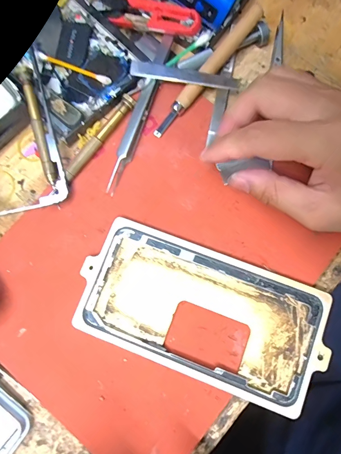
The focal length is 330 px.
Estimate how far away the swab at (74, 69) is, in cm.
27.0
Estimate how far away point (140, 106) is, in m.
0.253
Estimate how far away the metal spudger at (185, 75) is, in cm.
25.2
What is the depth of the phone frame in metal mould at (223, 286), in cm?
23.0
